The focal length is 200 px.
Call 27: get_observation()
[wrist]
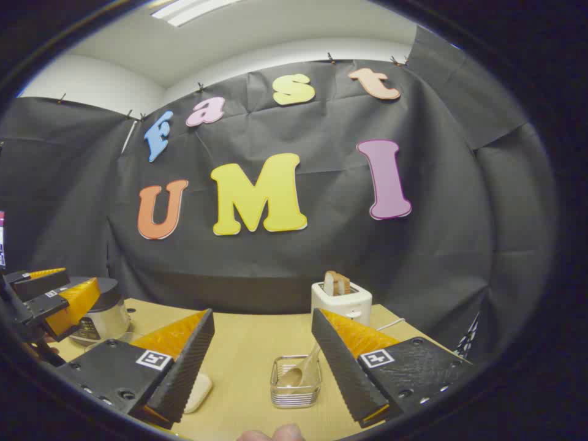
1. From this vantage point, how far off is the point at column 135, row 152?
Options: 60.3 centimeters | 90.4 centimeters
90.4 centimeters
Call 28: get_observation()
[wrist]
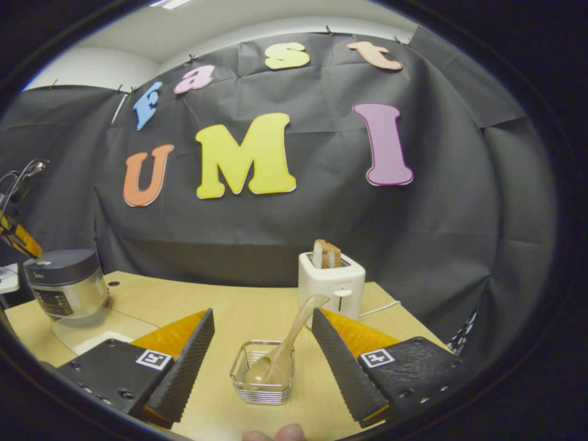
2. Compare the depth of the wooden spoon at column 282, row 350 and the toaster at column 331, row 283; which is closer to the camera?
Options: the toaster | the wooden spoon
the wooden spoon
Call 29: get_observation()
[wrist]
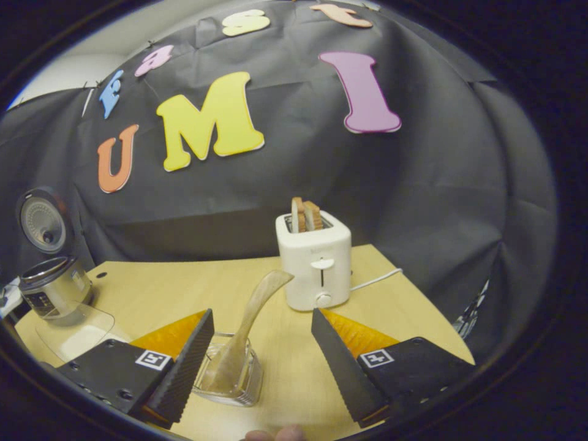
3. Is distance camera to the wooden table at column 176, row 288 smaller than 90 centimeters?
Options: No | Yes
Yes
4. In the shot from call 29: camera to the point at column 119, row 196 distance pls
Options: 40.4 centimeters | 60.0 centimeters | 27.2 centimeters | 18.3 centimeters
60.0 centimeters
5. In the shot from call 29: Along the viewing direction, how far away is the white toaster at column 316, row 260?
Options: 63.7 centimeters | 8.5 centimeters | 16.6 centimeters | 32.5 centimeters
32.5 centimeters
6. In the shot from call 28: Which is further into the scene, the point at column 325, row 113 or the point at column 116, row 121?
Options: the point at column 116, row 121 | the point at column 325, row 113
the point at column 116, row 121
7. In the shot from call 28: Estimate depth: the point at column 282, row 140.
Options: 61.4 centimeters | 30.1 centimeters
61.4 centimeters
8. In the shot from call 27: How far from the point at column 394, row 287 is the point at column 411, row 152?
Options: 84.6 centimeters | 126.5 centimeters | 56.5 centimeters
56.5 centimeters
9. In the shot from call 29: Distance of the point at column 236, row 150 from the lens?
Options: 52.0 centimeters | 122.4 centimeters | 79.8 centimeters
52.0 centimeters
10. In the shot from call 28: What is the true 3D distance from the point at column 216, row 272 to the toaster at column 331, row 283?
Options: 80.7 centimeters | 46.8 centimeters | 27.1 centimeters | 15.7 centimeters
46.8 centimeters
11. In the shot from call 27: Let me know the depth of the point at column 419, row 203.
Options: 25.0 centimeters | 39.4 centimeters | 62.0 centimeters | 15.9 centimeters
62.0 centimeters
